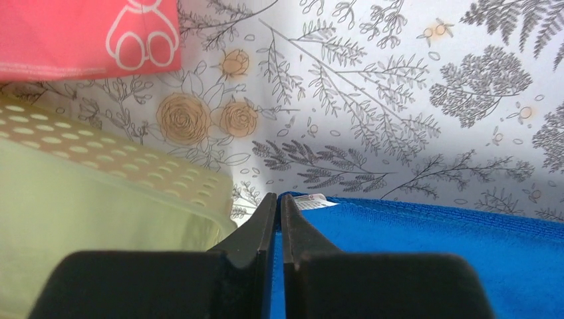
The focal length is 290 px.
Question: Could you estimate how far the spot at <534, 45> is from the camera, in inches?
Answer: Approx. 8.1 inches

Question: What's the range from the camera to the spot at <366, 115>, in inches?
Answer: Approx. 8.4 inches

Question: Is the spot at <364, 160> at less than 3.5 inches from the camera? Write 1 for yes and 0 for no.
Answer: 0

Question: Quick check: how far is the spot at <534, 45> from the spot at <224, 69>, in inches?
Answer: Approx. 8.8 inches

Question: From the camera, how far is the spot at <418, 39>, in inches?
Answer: Approx. 7.9 inches

